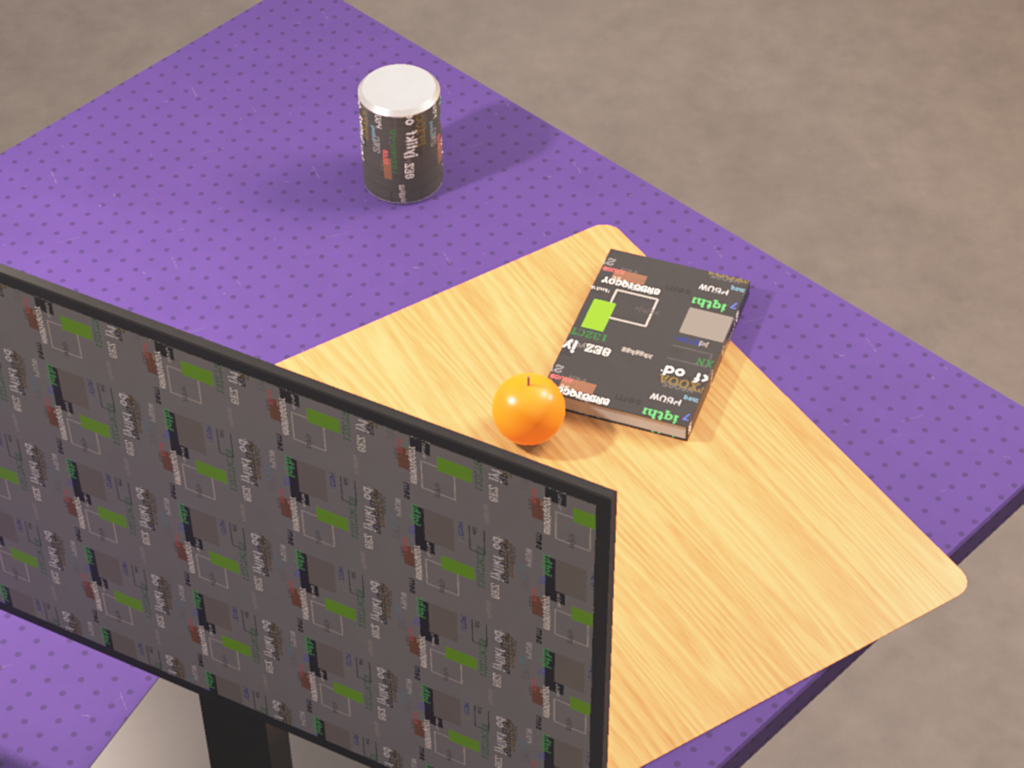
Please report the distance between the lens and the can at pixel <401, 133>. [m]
2.12m
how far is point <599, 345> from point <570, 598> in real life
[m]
0.68m
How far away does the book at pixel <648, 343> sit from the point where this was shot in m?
2.03m
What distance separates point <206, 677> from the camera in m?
1.63m
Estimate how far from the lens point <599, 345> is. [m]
2.03m
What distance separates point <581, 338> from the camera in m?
2.04m
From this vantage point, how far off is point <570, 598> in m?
1.37m
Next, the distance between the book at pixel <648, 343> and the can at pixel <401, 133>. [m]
0.30m
